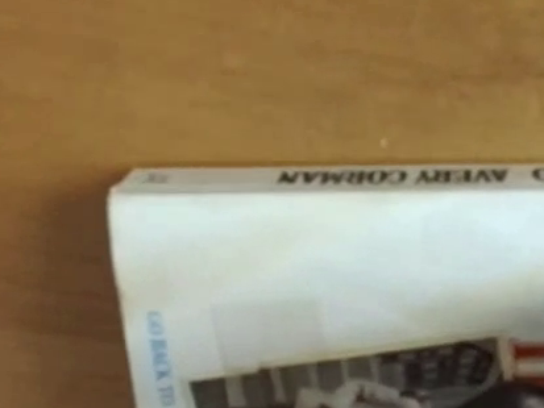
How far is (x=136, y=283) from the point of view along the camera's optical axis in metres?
0.17

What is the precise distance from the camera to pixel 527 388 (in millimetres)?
116

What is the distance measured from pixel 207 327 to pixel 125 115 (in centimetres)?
4.1

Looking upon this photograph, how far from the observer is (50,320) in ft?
0.66

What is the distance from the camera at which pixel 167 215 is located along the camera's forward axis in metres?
0.17

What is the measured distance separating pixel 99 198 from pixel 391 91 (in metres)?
0.06

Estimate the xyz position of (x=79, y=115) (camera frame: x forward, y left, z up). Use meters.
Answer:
(0.184, 0.033, 0.016)

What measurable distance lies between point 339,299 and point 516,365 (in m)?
0.03

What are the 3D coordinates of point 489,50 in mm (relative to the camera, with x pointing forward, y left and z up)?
(165, -37, 27)

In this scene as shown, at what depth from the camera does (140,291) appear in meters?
0.17

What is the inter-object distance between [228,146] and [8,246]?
48 mm

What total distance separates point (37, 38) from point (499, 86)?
80mm

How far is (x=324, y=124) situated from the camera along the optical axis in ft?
0.58

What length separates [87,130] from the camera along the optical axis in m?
0.18

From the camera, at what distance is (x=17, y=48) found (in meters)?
0.18

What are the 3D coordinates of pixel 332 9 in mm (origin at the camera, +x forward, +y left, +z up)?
(167, -11, 33)

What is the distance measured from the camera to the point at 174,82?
17.8cm

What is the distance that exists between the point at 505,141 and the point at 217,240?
0.05m
